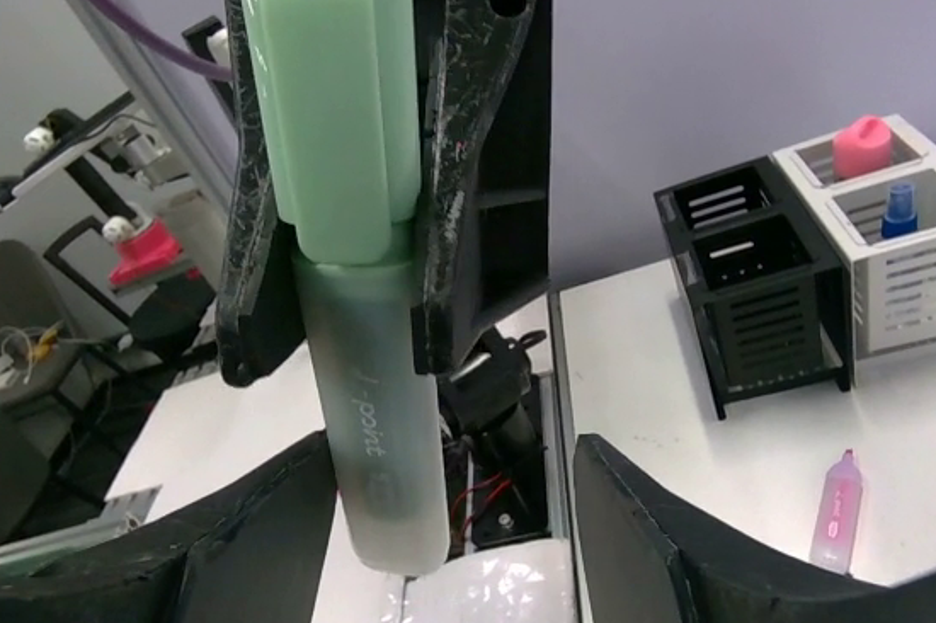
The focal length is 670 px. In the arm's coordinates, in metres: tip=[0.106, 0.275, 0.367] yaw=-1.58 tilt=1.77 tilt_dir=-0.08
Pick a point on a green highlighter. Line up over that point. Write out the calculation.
Green highlighter: at (331, 26)
Where the gripper would land: (453, 447)
Offset right in the image ≈ 0.017 m (measured in the arm's xy plane; from this camera angle, the point appears left of the landing spot)
Offset up in the image ≈ -0.004 m
Image right, in the arm's axes = (cos(yaw), sin(yaw)) = (cos(-1.58), sin(-1.58)) = (-0.009, -1.000)
Image up, in the arm's axes = (-sin(yaw), cos(yaw)) = (1.000, -0.009)
Move = offset right · image right + offset up · image up = 0.017 · (-0.009, -1.000) + (-0.004) · (1.000, -0.009) = (-0.004, -0.017) m
New position = tip + move = (0.106, 0.275) + (-0.004, -0.017) = (0.102, 0.258) m
Length of the move = √((-0.004)² + (-0.017)²) = 0.017 m
Lined up already (within 0.02 m)? 0.017 < 0.02, so yes
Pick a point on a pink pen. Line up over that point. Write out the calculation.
Pink pen: at (836, 520)
Where the gripper would land: (453, 447)
Offset right in the image ≈ 0.141 m
Offset up in the image ≈ 0.192 m (measured in the arm's xy plane; from this camera angle, the point appears below the landing spot)
Image right, in the arm's axes = (cos(yaw), sin(yaw)) = (cos(-1.58), sin(-1.58)) = (-0.009, -1.000)
Image up, in the arm's axes = (-sin(yaw), cos(yaw)) = (1.000, -0.009)
Move = offset right · image right + offset up · image up = 0.141 · (-0.009, -1.000) + 0.192 · (1.000, -0.009) = (0.191, -0.143) m
New position = tip + move = (0.106, 0.275) + (0.191, -0.143) = (0.297, 0.132) m
Length of the move = √(0.191² + (-0.143)²) = 0.239 m
Lined up already (within 0.02 m)? 0.239 ≥ 0.02, so no
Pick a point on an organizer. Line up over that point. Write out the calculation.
Organizer: at (788, 276)
Where the gripper would land: (453, 447)
Offset right in the image ≈ 0.162 m
Offset up in the image ≈ 0.315 m
Image right, in the arm's axes = (cos(yaw), sin(yaw)) = (cos(-1.58), sin(-1.58)) = (-0.009, -1.000)
Image up, in the arm's axes = (-sin(yaw), cos(yaw)) = (1.000, -0.009)
Move = offset right · image right + offset up · image up = 0.162 · (-0.009, -1.000) + 0.315 · (1.000, -0.009) = (0.314, -0.165) m
New position = tip + move = (0.106, 0.275) + (0.314, -0.165) = (0.420, 0.110) m
Length of the move = √(0.314² + (-0.165)²) = 0.355 m
Lined up already (within 0.02 m)? 0.355 ≥ 0.02, so no
